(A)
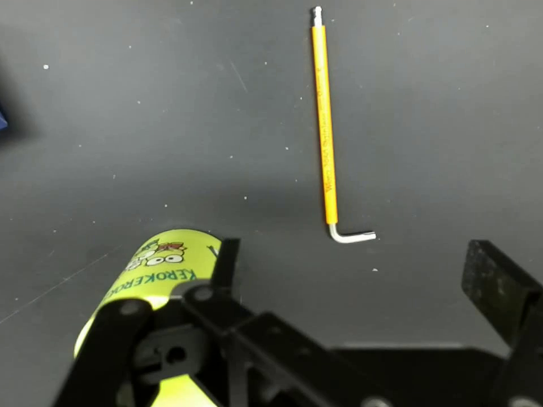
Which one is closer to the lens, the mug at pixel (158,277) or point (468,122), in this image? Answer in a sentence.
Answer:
Looking at the mug at pixel (158,277) and point (468,122), what sits nearer the lens is the mug at pixel (158,277).
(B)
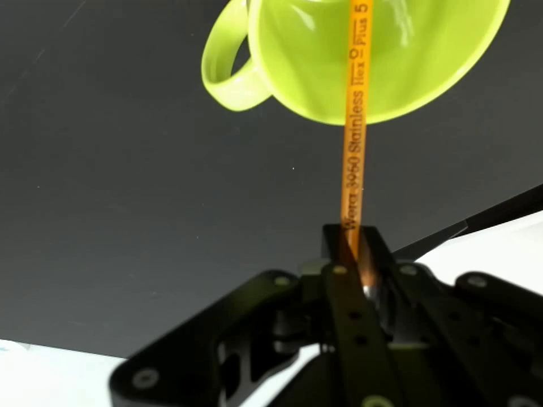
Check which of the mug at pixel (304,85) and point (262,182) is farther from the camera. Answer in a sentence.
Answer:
From the camera's viewpoint, the farther of the mug at pixel (304,85) and point (262,182) is point (262,182).
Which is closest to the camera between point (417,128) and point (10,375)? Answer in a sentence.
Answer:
The nearer to the camera, of point (417,128) and point (10,375), is point (417,128).
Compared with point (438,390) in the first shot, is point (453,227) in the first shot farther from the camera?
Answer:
yes
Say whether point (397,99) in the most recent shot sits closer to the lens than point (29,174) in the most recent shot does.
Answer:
yes
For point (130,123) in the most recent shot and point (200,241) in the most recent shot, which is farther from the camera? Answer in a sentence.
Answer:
Of the pair point (130,123) in the most recent shot and point (200,241) in the most recent shot, the one farther out is point (200,241) in the most recent shot.
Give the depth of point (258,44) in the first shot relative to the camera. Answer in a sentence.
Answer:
Point (258,44) in the first shot lies at roughly 26.4 cm from the camera.
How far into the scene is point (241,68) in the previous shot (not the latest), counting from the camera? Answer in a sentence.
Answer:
Point (241,68) in the previous shot (not the latest) lies at roughly 26.8 cm from the camera.
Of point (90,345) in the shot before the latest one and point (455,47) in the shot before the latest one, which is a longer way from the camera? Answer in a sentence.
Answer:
Of point (90,345) in the shot before the latest one and point (455,47) in the shot before the latest one, the one farther from the camera is point (455,47) in the shot before the latest one.
